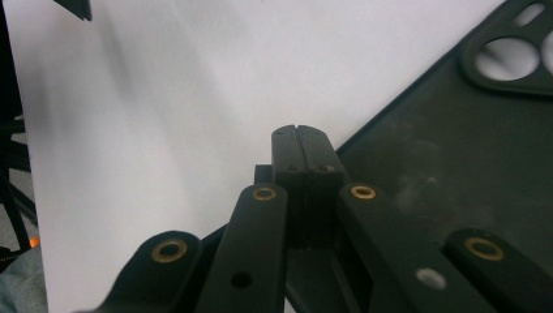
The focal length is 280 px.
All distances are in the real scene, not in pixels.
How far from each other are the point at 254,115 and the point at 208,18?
0.259 ft

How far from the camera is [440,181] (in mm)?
95

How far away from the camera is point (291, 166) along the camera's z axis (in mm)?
78

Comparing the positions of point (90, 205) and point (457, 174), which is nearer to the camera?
point (457, 174)

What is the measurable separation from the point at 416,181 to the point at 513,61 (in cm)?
5.5

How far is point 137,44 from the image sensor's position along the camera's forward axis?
18.8 cm

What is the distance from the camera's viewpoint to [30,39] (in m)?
0.24

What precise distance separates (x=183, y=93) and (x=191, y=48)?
0.03 meters

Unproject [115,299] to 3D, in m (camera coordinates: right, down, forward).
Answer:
(-0.025, 0.022, 0.044)

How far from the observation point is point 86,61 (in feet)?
0.66

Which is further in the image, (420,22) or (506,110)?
(420,22)

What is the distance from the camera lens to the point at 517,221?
0.277ft

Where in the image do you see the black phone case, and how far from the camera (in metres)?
(458,162), 0.095 metres

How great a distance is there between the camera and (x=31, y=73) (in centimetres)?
22.2

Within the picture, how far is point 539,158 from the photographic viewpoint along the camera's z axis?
8.7 centimetres

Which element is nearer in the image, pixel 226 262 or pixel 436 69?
pixel 226 262

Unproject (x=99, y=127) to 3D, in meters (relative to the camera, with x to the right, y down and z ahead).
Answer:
(-0.110, -0.018, 0.176)

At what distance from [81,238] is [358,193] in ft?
0.51
